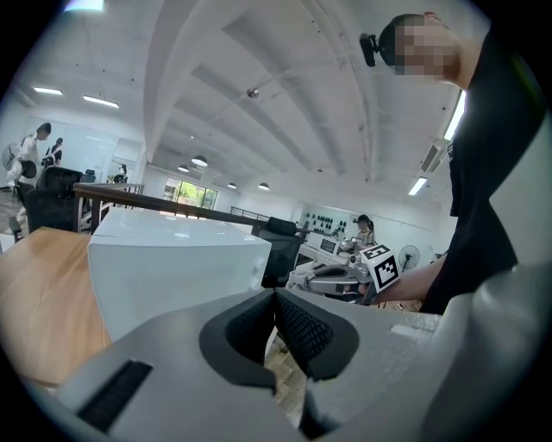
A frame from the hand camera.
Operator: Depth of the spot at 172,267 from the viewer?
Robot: 0.19 metres
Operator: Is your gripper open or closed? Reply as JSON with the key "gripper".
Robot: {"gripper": "closed"}
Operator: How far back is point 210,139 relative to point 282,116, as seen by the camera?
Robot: 1.36 metres
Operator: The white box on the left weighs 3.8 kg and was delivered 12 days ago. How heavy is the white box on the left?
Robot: The white box weighs 3.8 kg.
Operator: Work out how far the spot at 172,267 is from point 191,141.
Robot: 6.23 metres
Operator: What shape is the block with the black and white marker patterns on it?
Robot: The block with the marker patterns is shaped like a cube.
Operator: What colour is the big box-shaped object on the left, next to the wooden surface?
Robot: The big box-shaped object is white.
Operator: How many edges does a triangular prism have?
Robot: Nine edges
